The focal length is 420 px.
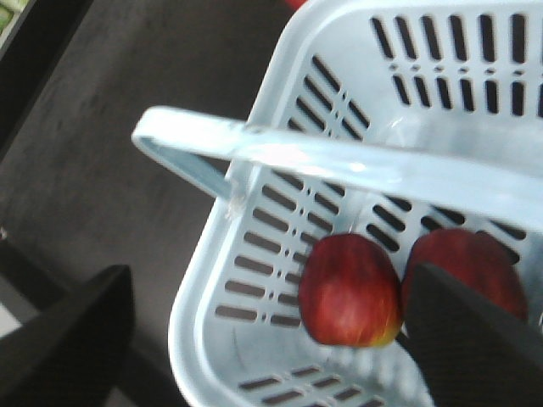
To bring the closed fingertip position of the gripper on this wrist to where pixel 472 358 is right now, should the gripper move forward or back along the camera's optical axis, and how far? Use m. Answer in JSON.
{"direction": "back", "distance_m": 0.032}

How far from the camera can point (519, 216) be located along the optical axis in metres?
0.110

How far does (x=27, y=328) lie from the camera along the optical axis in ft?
0.273

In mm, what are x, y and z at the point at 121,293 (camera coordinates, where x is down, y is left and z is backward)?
(26, 38, -109)

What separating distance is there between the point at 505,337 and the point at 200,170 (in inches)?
6.51

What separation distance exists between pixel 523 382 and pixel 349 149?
0.063 metres

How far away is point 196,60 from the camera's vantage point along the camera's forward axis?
562 mm

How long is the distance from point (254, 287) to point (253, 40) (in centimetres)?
35.3

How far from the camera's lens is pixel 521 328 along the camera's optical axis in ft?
0.283

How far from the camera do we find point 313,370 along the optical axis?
0.306 m

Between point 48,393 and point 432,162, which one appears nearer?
point 48,393

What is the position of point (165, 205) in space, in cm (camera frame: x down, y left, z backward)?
(1.6, 11.8, -48.5)

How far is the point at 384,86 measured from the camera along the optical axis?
12.86 inches

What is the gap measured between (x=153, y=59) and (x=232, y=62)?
0.143 meters

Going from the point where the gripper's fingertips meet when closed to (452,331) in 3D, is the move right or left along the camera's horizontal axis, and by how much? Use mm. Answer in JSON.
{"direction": "right", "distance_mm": 41}

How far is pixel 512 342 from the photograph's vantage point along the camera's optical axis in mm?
80

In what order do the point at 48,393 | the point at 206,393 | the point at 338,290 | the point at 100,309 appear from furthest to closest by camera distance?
the point at 338,290 > the point at 206,393 > the point at 100,309 > the point at 48,393

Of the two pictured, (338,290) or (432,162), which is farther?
(338,290)

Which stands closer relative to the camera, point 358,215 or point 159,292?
point 358,215

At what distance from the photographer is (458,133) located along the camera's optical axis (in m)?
0.346

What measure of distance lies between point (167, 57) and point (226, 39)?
96 millimetres

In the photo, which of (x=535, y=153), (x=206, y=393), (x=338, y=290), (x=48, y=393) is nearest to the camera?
(x=48, y=393)

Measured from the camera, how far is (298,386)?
26.9cm

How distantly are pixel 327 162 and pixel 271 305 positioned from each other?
20.7 centimetres

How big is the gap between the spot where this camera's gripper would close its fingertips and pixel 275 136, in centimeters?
4.7

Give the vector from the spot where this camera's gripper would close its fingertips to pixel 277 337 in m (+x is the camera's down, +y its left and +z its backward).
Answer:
(0.074, -0.006, -0.184)

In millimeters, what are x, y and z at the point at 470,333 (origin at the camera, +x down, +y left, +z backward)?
(30, -42, -89)
